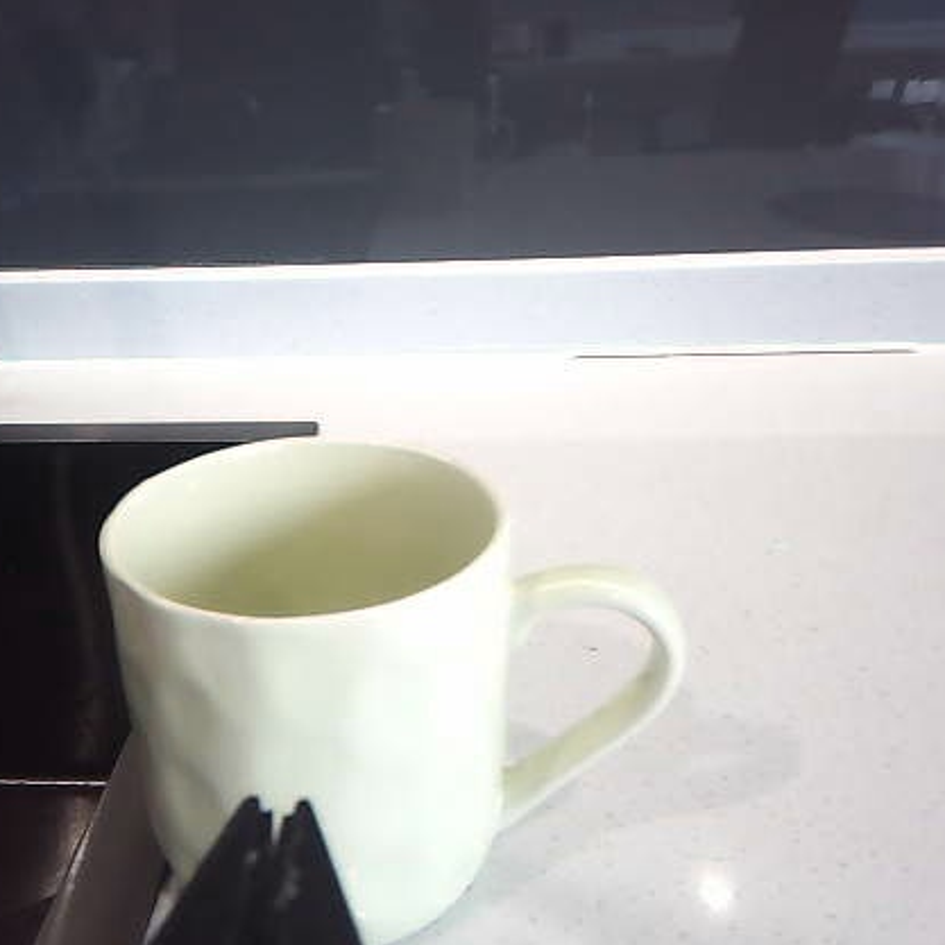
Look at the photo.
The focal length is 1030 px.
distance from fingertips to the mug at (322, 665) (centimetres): 9.6
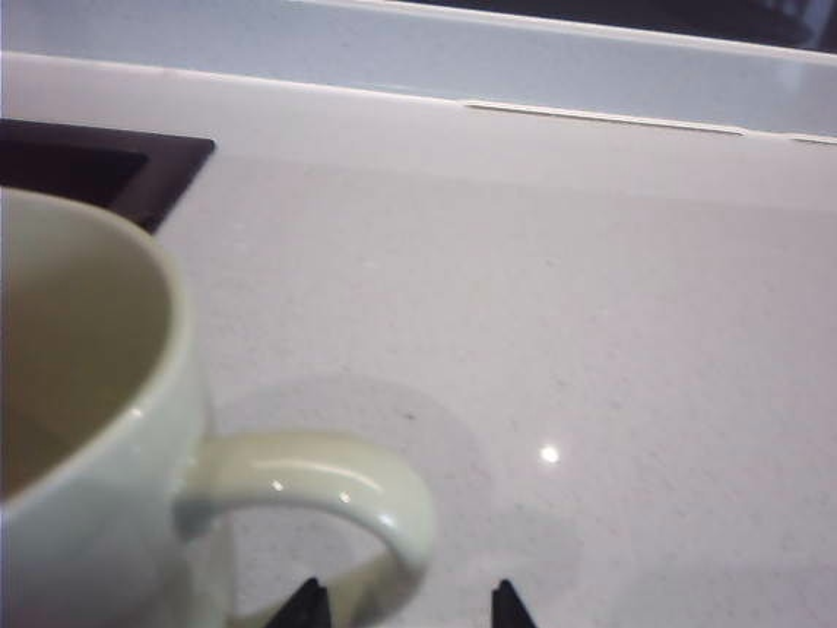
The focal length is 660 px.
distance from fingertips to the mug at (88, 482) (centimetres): 4.6
